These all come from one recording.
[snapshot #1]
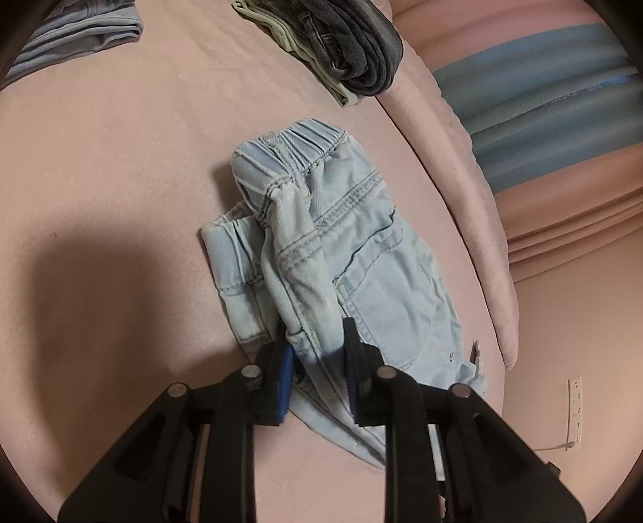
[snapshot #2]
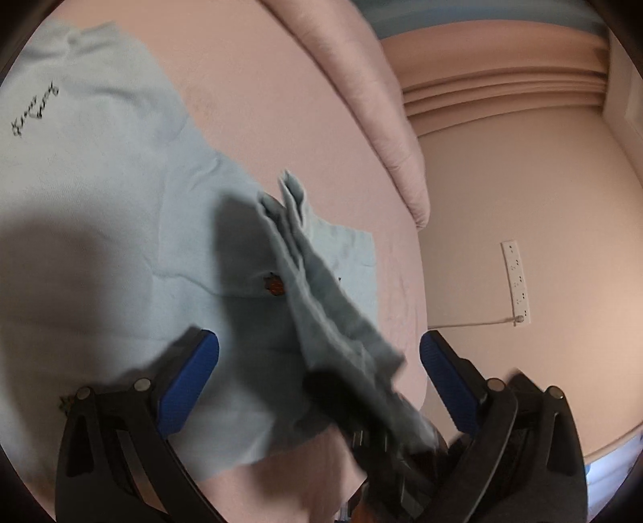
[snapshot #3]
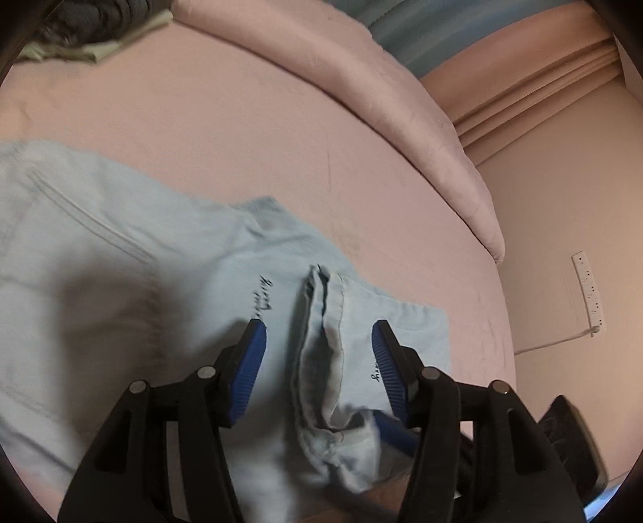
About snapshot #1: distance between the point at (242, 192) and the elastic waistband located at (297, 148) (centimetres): 4
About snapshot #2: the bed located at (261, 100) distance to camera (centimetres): 20
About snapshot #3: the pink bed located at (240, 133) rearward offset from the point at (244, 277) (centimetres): 5
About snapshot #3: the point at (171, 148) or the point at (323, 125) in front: point at (171, 148)
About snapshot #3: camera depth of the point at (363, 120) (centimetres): 39
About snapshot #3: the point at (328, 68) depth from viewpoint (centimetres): 30
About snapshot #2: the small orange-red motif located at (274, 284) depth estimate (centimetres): 16
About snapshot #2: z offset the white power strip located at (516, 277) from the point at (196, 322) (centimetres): 76
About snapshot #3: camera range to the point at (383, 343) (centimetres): 10
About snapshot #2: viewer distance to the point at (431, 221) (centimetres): 119
